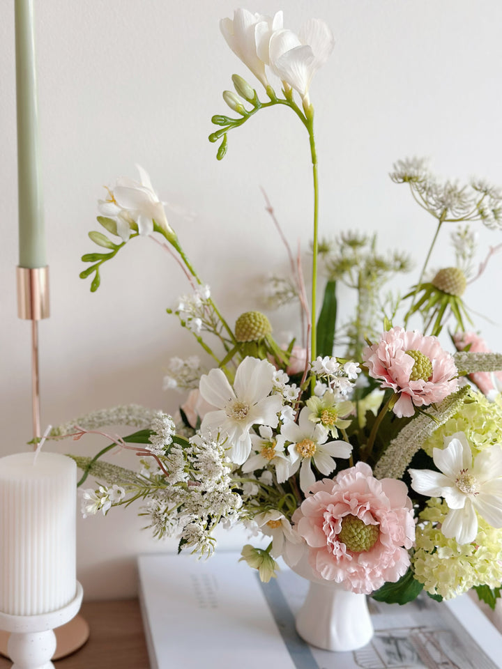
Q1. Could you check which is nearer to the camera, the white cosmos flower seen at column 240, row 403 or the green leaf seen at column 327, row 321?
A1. the white cosmos flower

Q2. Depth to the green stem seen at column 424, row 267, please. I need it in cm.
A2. 93.1 centimetres

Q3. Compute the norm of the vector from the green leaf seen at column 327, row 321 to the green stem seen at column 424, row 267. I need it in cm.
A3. 10.6 centimetres

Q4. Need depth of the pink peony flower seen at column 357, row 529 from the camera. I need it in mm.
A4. 775 millimetres

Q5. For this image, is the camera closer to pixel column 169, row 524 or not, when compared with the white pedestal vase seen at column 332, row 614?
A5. yes

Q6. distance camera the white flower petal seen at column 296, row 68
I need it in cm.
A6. 76.0 centimetres

